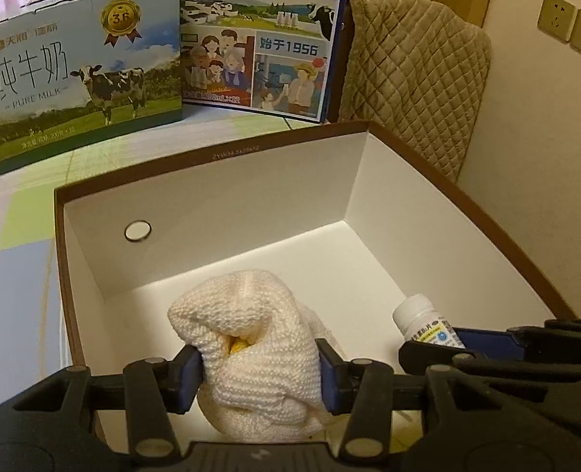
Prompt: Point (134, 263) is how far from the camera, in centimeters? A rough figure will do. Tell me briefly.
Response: Point (134, 263) has a depth from the camera of 25 centimeters.

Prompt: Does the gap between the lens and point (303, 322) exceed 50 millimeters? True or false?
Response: True.

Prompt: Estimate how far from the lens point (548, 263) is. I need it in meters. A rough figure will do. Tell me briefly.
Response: The estimated depth of point (548, 263) from the camera is 0.65 meters.

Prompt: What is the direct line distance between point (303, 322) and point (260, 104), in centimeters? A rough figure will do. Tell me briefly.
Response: Straight-line distance, point (303, 322) to point (260, 104): 42 centimeters.

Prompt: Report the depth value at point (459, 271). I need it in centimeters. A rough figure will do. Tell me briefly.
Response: From where the picture was taken, point (459, 271) is about 24 centimeters away.

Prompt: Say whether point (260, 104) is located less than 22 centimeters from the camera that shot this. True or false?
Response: False.

